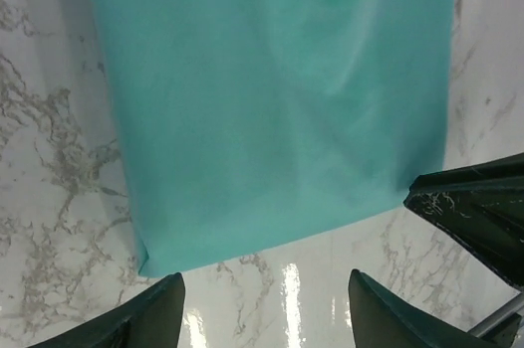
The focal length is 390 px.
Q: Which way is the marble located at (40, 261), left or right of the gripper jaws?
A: Left.
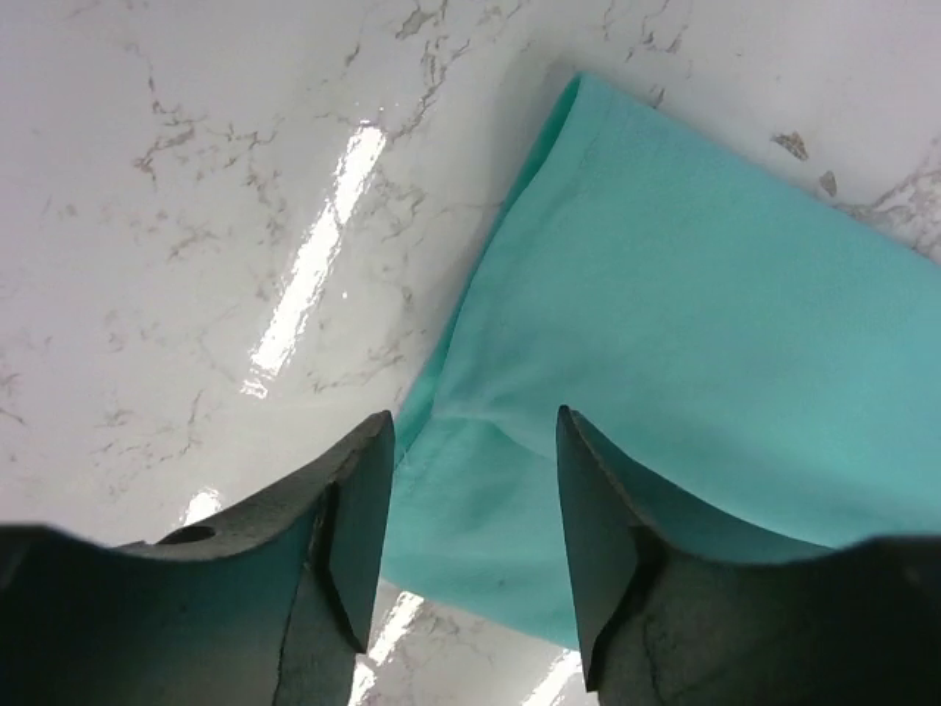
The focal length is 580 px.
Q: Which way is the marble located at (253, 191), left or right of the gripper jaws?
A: Left.
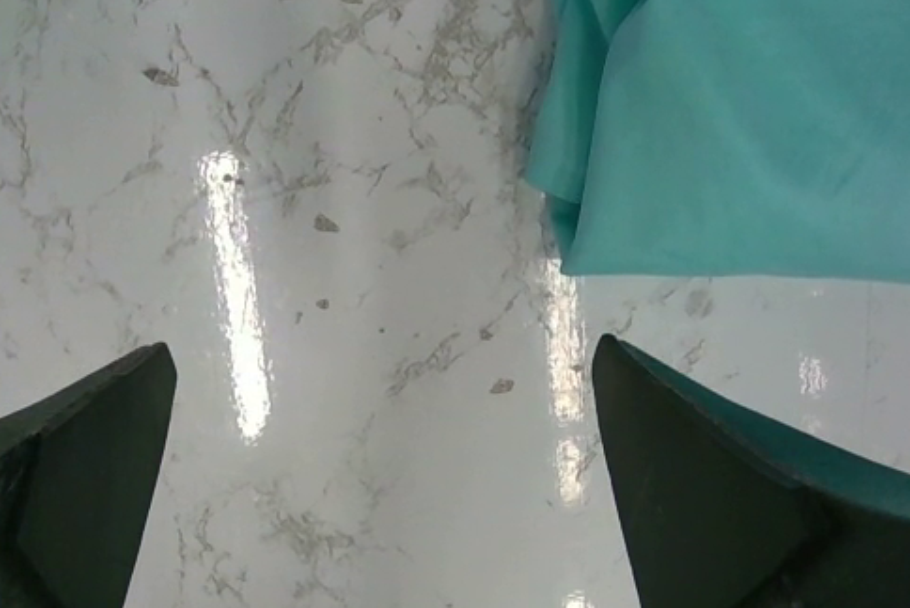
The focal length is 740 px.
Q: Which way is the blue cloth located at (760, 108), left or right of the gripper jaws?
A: Right.
